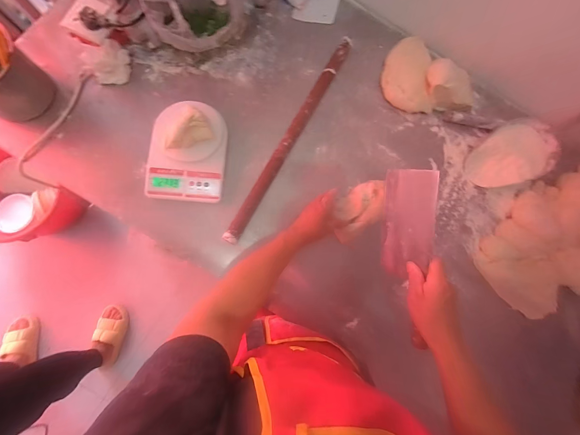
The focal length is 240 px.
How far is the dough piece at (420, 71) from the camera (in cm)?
59.1
